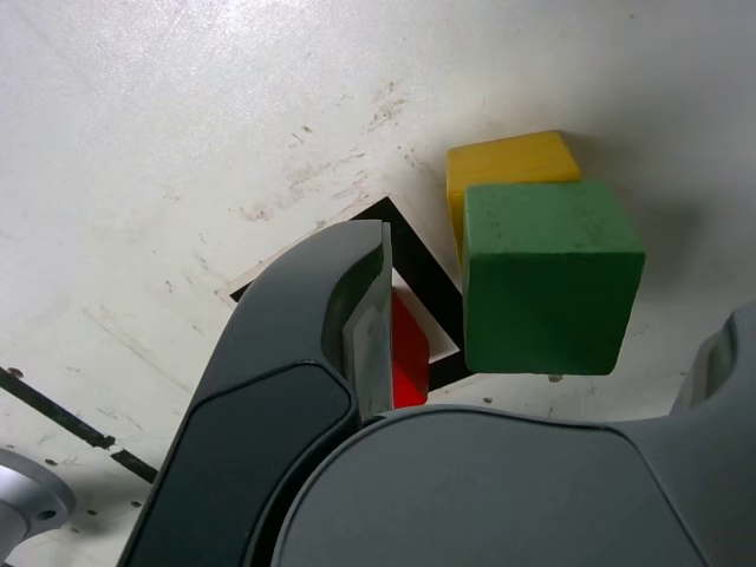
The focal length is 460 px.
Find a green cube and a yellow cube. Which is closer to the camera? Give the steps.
Green cube: at (552, 251), depth ≈ 10.7 cm
Yellow cube: at (532, 158), depth ≈ 14.8 cm
Comparison: 10.7 < 14.8
Closer: green cube
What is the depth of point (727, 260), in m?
0.181
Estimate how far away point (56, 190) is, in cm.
20.3
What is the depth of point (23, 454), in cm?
34.4
